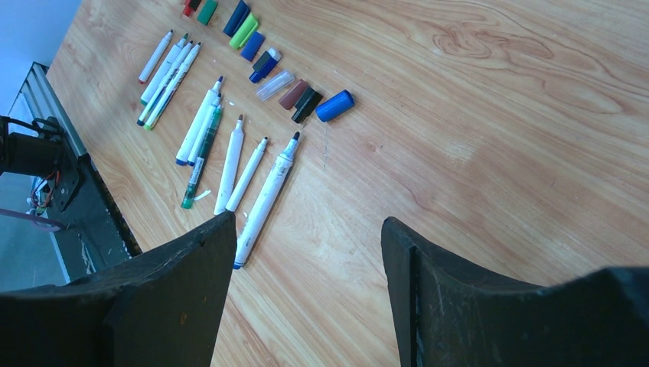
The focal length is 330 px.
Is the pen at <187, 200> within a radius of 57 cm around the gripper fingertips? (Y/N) Y.
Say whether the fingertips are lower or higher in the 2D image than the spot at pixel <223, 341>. Higher.
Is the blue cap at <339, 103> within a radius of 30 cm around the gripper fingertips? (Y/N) Y.
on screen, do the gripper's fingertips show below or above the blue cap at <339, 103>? Below.
